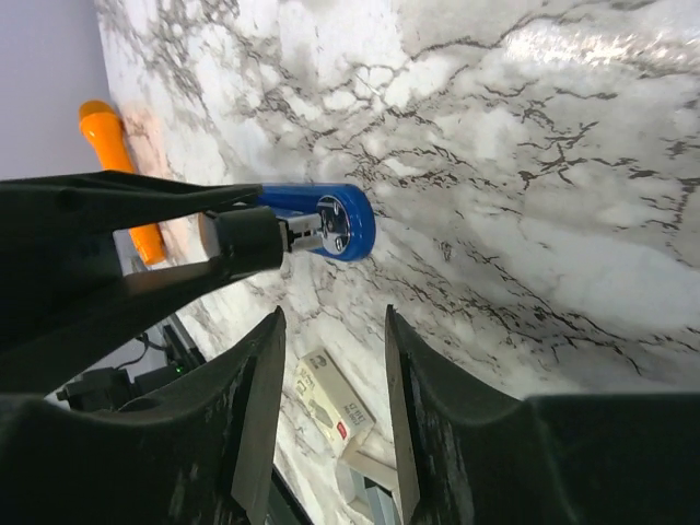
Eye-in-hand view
The spot at (201, 80) sits 12.5 inches from the camera.
In camera coordinates, the spot at (426, 504) has a depth of 2.8 inches.
The camera is separated from the spot at (340, 359) by 9.6 inches.
Of the spot at (481, 182) and the spot at (195, 471), the more remote from the camera is the spot at (481, 182).
The camera is separated from the spot at (236, 230) by 6.7 inches.
The spot at (117, 51) sits 19.7 inches from the camera.
Between the spot at (340, 359) and the spot at (195, 471), the distance is 7.3 inches.
Going straight from the spot at (236, 230) to the spot at (117, 51) covers 18.4 inches.
